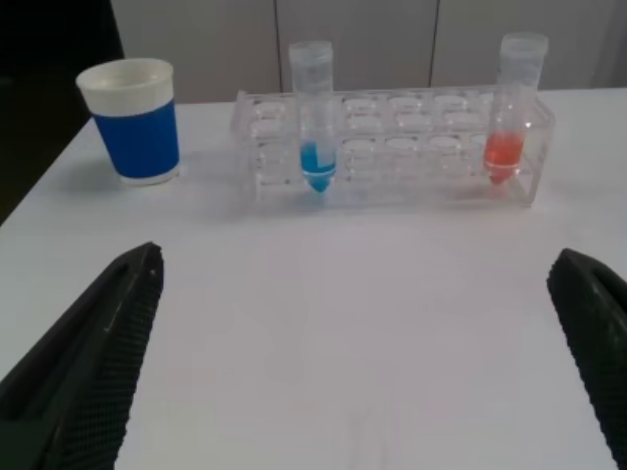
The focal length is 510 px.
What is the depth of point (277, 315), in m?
0.333
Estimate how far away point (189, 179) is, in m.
0.469
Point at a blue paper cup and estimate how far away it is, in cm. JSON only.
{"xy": [137, 93], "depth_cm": 40.3}
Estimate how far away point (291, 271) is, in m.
0.365
